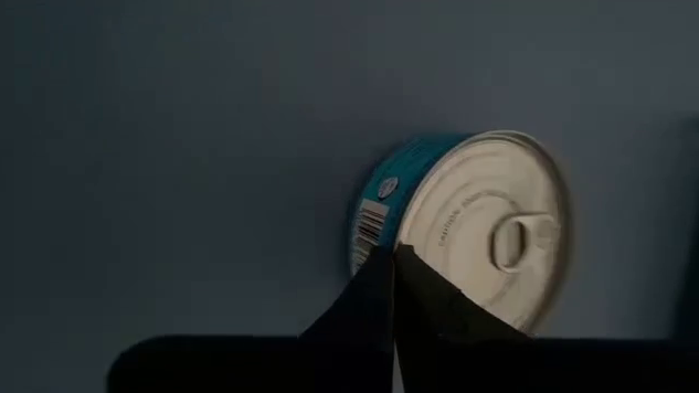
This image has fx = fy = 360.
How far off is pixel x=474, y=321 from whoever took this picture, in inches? 2.4 in
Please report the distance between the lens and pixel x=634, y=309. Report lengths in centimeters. 22.4 cm
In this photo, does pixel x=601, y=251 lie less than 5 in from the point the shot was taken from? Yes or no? no
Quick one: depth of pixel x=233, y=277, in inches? 4.8 in
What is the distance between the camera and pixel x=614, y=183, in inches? 7.8 in
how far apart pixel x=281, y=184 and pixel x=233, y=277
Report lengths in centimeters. 3.6 cm
